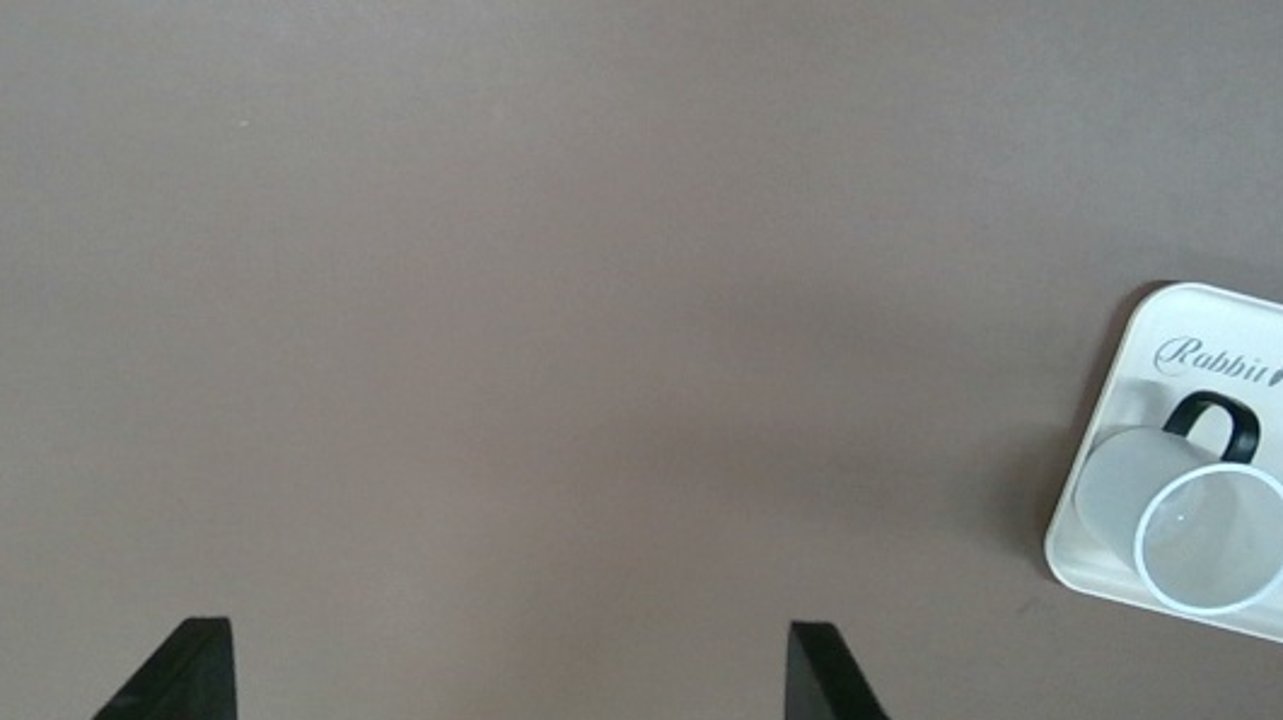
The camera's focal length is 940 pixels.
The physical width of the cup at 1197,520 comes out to 9.3 cm.
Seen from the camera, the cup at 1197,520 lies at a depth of 62.0 cm.
